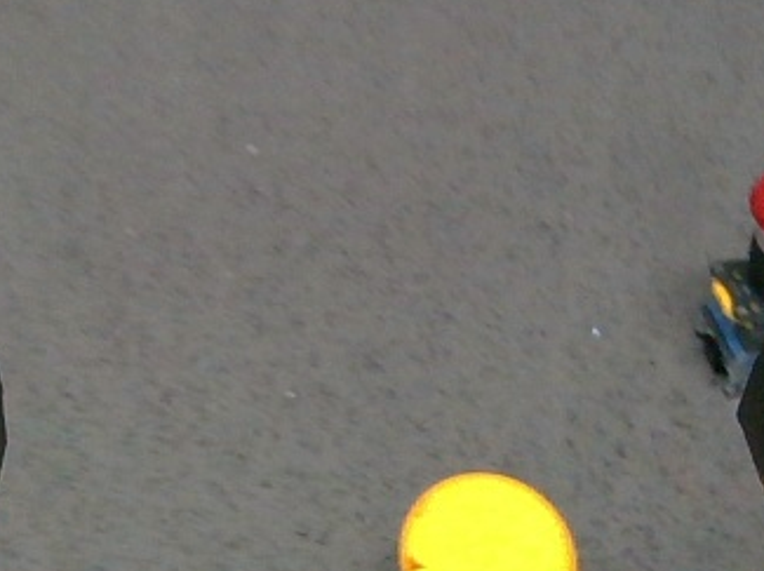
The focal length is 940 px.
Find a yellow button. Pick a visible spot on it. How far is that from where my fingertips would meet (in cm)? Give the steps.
Where the fingertips would meet: pixel (354, 366), depth ≈ 10.2 cm
Yellow button: pixel (485, 543), depth ≈ 20.8 cm
Ahead = object depth − fingertip depth = 20.8 − 10.2 = 10.6 cm
Right of the fingertips ≈ 3.9 cm
Down from the fingertips ≈ 6.2 cm
Straight-line distance = √(ahead² + right² + down²) = √(10.6² + 3.9² + 6.2²) = 12.9 cm
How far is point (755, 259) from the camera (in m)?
0.291
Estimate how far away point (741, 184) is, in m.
0.392
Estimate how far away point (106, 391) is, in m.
0.336
